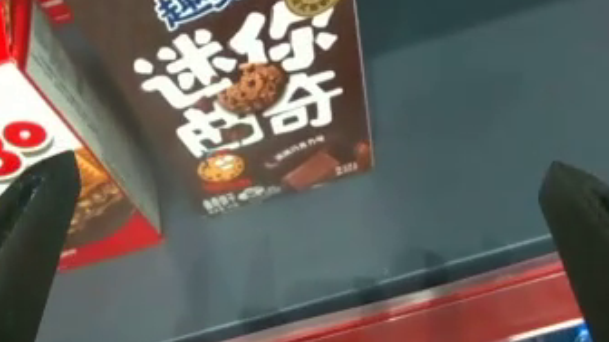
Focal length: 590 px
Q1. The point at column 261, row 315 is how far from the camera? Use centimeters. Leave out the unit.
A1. 26

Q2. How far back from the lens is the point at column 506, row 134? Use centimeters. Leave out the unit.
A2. 30

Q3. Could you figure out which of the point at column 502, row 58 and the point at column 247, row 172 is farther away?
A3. point at column 502, row 58

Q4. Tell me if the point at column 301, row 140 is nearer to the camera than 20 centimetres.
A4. No.

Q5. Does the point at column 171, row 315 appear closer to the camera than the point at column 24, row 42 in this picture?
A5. No.

